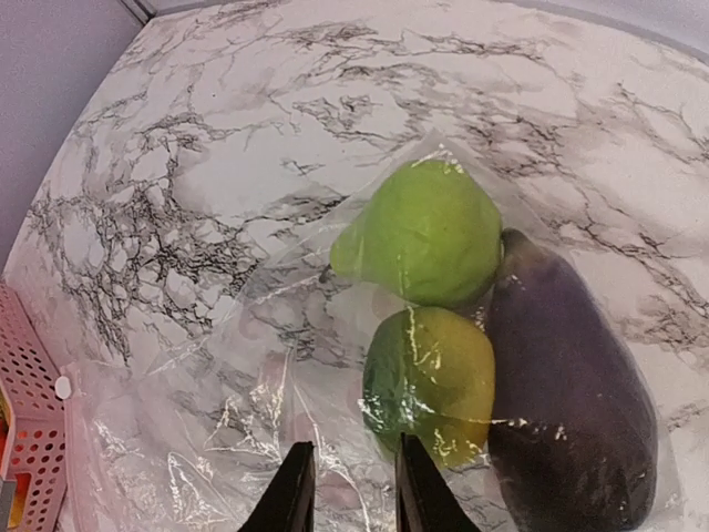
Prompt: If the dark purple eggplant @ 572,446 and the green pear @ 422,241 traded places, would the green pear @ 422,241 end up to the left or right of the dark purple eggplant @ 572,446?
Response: right

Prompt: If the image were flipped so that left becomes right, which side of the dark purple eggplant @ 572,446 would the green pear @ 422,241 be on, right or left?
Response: right

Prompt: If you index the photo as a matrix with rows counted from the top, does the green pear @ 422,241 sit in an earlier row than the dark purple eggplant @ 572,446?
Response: yes

